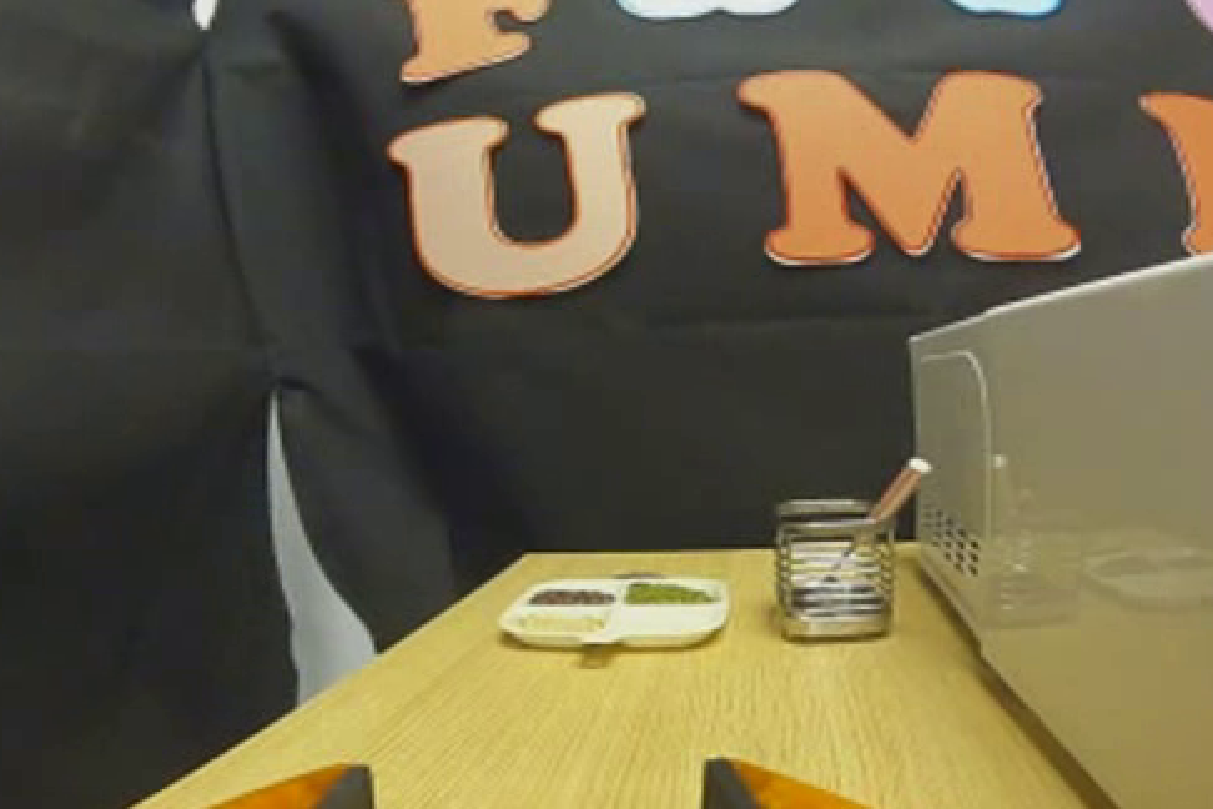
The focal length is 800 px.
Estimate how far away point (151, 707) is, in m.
0.802
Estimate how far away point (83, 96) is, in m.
0.788
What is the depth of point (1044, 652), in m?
0.323
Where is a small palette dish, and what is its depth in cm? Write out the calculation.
Position in the image: (650, 607)
Endpoints: (505, 614), (727, 608)
Apparent size = √((727 - 505)² + (614 - 608)²) = 222 px
Physical size ≈ 16.8 cm
Depth = focal length × physical size / apparent size = 800 × 16.8 / 222 = 60.5 cm
